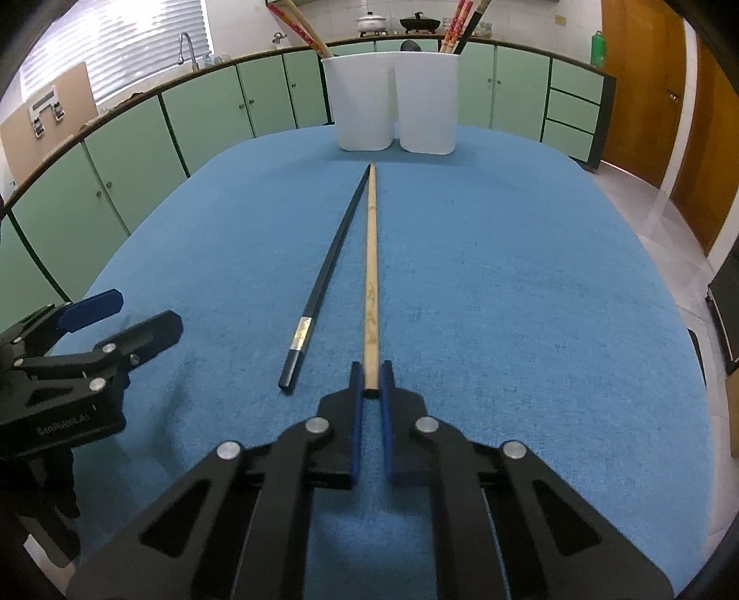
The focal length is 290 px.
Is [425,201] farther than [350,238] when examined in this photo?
Yes

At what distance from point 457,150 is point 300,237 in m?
0.224

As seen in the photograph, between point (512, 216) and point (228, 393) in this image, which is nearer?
point (228, 393)

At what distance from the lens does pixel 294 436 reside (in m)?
0.073

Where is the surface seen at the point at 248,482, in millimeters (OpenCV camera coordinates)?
(-34, 50, 62)

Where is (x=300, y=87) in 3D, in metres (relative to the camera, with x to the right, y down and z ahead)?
(-0.495, -1.520, 1.534)

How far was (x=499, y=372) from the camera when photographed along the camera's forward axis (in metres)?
0.125

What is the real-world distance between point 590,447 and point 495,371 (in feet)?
0.219

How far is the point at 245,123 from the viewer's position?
125.8 cm

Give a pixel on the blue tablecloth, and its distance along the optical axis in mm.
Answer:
(508, 286), 158 mm

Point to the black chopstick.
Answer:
(326, 277)

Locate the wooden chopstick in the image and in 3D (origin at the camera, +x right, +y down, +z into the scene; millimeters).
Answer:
(371, 277), at (0, -15, 166)

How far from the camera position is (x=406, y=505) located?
92 millimetres

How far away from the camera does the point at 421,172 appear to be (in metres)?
0.257

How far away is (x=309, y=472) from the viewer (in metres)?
0.064

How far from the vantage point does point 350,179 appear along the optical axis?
0.847ft

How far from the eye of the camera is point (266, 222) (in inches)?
8.85

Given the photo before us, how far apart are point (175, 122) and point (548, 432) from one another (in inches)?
62.37

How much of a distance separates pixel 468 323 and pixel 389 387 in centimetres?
6.3
